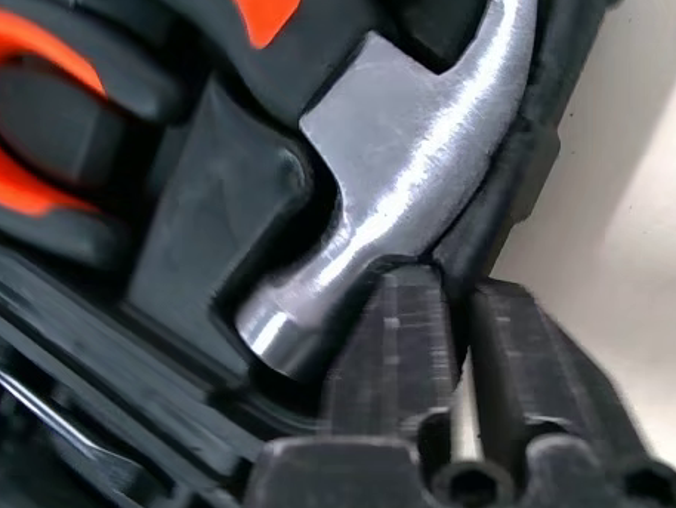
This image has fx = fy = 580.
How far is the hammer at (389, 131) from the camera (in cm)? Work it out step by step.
Real span ≈ 3.3 cm
Edges: (333, 86), (470, 196)
Span in pixels = √((470 − 333)² + (196 − 86)²) = 176 px
Depth = focal length × real span ÷ span in pixels = 580 × 3.3 ÷ 176 = 10.9 cm
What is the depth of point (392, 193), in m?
0.107
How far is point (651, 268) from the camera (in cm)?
11.2
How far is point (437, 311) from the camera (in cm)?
8.4
